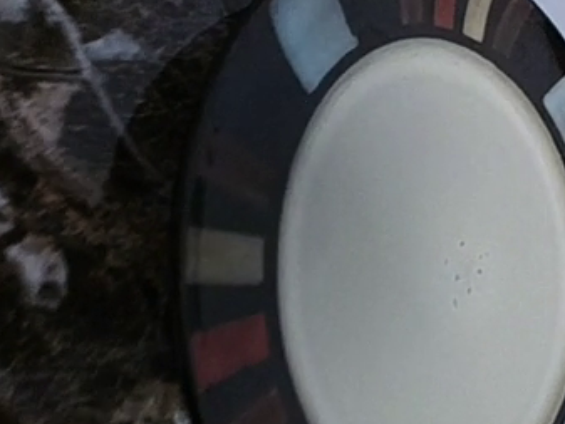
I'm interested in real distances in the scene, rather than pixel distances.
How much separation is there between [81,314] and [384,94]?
0.105m

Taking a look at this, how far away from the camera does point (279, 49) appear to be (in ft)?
0.436

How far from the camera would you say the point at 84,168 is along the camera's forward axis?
128 millimetres

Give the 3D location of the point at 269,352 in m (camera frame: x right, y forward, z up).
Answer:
(-0.003, 0.130, -0.032)

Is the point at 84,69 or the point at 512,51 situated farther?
the point at 512,51

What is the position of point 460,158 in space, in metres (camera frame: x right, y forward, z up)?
(0.059, 0.186, 0.019)

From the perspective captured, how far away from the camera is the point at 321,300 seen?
0.146 metres

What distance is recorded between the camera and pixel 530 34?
20.6 cm

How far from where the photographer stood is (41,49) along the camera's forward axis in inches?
4.89

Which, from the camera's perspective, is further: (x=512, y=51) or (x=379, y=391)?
(x=512, y=51)

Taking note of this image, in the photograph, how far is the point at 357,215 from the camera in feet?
0.515

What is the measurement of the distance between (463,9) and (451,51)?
0.017m

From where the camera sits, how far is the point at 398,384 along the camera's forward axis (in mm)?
160

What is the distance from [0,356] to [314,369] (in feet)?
0.249

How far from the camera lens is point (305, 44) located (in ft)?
0.460

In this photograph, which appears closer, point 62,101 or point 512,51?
point 62,101

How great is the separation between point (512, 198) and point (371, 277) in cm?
7.8

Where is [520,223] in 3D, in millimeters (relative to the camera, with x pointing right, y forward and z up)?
(89, 204, -3)

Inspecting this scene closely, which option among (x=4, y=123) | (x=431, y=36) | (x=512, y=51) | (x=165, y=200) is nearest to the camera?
(x=4, y=123)

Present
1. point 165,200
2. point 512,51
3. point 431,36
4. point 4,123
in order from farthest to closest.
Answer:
1. point 512,51
2. point 431,36
3. point 165,200
4. point 4,123

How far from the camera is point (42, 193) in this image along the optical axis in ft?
0.399

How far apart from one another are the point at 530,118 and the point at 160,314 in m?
0.159

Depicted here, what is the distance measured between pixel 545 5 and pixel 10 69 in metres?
0.278
